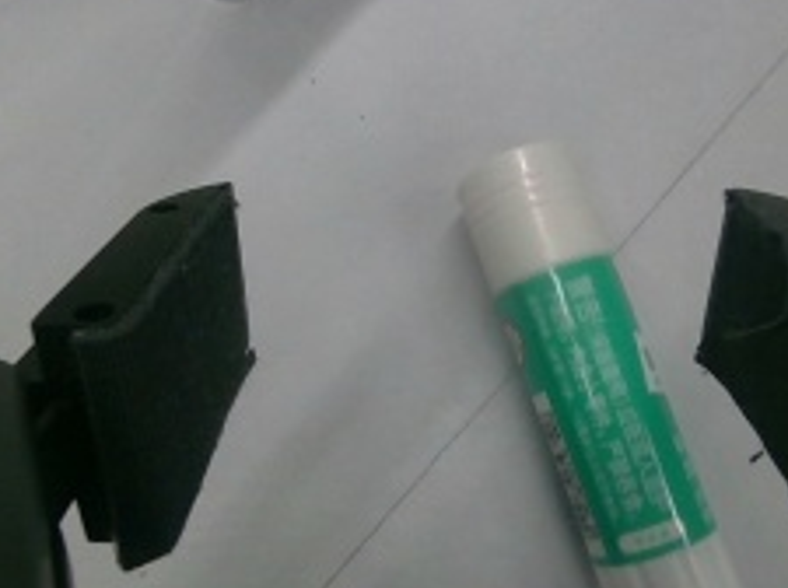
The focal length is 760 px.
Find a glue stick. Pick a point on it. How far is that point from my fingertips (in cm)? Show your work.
Where the fingertips would meet: at (461, 278), depth ≈ 10.8 cm
Glue stick: at (646, 526), depth ≈ 13.7 cm
Ahead = object depth − fingertip depth = 13.7 − 10.8 = 2.9 cm
Right of the fingertips ≈ 3.5 cm
Down from the fingertips ≈ 4.3 cm
Distance = √(ahead² + right² + down²) = √(2.9² + 3.5² + 4.3²) = 6.3 cm
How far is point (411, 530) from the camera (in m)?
0.158
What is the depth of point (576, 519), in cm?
16.0
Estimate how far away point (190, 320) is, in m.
0.091
